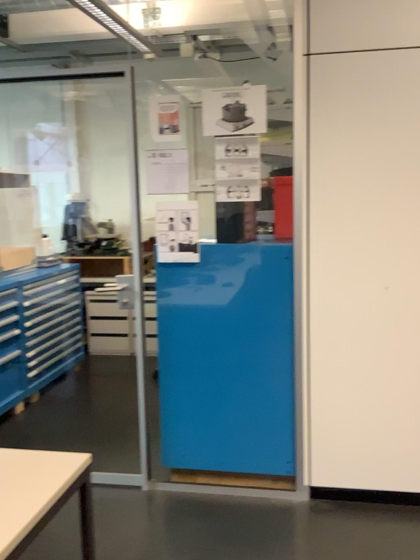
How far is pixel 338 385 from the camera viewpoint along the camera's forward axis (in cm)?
285

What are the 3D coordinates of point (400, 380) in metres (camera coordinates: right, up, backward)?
(0.89, -0.46, -2.78)

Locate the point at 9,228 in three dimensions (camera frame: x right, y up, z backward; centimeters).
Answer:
(-103, 27, -309)

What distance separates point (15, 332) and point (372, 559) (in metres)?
2.77

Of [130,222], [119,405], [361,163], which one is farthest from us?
[119,405]

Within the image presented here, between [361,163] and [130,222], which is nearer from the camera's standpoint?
[361,163]

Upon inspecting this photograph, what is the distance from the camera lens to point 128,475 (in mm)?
3183

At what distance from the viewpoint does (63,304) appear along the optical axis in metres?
5.01

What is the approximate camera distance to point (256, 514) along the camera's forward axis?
279 centimetres

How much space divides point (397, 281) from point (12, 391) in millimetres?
2775

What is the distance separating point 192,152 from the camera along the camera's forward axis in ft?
9.28

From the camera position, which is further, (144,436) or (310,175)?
(144,436)

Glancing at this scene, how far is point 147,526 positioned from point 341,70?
7.24ft

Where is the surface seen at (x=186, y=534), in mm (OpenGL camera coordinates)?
(-101, -1115, -2642)

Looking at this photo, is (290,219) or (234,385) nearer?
(290,219)

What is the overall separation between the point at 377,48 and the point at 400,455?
73.3 inches

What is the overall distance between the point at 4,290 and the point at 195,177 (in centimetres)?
183

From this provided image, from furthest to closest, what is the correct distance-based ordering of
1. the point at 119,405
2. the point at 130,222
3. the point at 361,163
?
1. the point at 119,405
2. the point at 130,222
3. the point at 361,163

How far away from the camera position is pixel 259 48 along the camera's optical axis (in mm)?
3371

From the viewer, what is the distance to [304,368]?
286 cm

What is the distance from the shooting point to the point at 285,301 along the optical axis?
287cm

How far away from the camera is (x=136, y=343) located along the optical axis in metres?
2.96

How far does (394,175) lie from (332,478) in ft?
4.84
